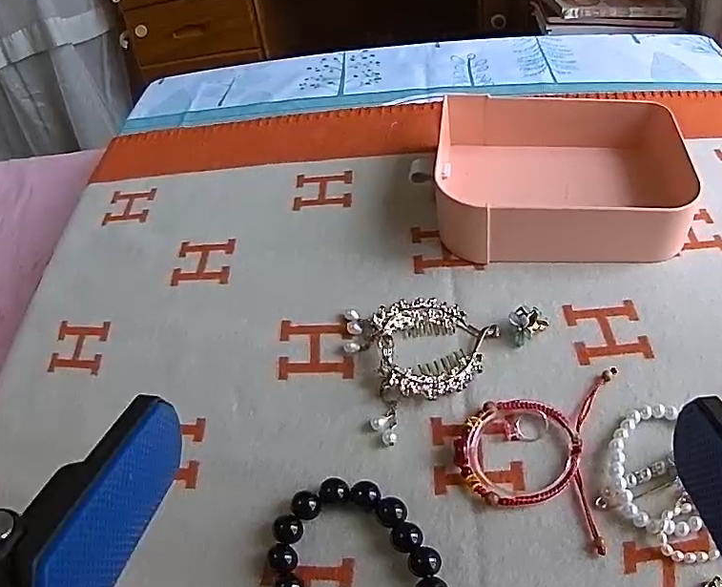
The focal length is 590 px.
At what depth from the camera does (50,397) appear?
0.356 m

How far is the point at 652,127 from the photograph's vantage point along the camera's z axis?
0.401 metres

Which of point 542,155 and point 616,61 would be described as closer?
point 542,155

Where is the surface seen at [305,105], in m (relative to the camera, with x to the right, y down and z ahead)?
(-0.055, -0.178, 0.541)

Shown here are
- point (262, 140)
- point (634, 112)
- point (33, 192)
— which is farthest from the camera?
point (33, 192)

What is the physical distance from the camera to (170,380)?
0.353 m

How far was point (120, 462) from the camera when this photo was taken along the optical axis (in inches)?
3.68

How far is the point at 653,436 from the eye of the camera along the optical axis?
0.907ft

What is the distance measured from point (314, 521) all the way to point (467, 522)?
0.076 metres

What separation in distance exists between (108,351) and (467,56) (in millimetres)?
446

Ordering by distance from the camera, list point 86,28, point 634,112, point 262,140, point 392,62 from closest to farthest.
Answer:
point 634,112 → point 262,140 → point 392,62 → point 86,28

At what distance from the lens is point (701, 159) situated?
16.13 inches

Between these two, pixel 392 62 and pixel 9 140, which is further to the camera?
pixel 9 140

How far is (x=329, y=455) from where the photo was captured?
1.002 ft

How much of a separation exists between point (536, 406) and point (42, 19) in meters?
1.353

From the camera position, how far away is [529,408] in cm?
29.7

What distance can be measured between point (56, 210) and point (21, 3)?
770 mm

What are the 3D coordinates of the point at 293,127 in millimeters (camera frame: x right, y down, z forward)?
(-63, -149, 517)

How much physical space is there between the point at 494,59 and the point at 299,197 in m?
0.270

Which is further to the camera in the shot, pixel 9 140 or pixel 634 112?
pixel 9 140

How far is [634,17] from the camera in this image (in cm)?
83.8

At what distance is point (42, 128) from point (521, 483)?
1480 millimetres

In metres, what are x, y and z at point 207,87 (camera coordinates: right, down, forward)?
(-0.172, -0.221, 0.601)
